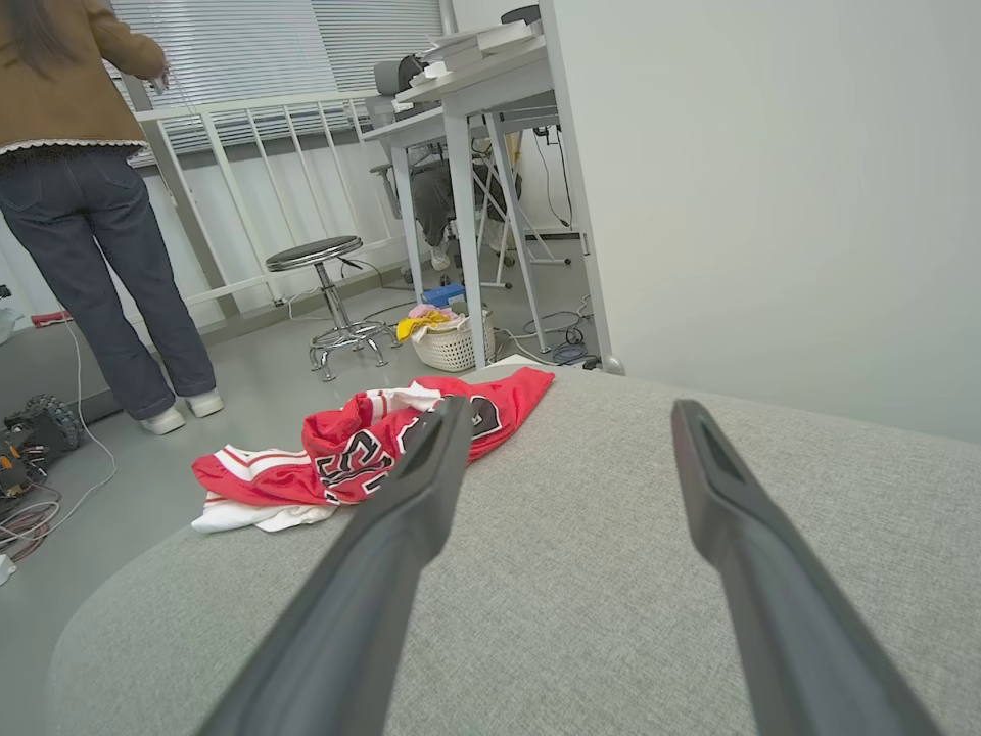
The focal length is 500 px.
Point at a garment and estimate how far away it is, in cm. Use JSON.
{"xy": [71, 190], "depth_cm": 129.7}
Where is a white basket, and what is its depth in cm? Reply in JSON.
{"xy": [444, 349], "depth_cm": 158.0}
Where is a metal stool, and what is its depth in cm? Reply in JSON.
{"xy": [353, 333], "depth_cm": 193.9}
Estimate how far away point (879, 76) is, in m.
0.450
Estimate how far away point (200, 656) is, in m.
0.303
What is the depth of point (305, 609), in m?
0.063
